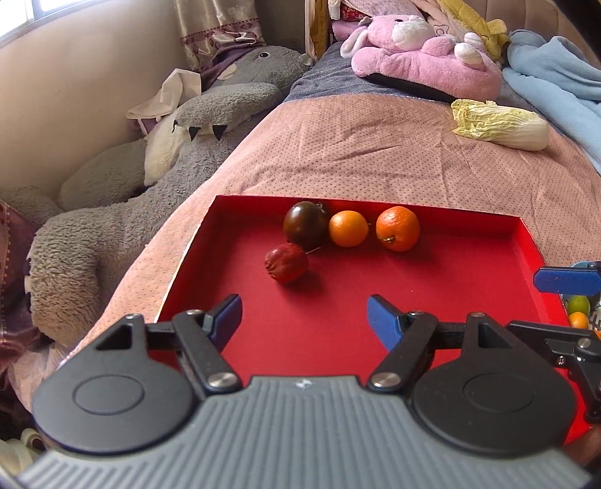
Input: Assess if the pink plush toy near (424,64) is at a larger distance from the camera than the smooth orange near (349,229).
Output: Yep.
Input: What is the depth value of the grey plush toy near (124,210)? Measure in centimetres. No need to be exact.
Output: 62 cm.
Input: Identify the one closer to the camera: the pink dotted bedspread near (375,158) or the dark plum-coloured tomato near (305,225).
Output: The dark plum-coloured tomato.
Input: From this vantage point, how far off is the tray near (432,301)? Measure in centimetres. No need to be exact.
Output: 21 cm.
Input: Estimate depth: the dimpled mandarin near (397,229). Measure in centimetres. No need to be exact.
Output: 23 cm.
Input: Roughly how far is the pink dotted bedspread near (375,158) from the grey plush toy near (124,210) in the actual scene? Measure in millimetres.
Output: 629 mm.
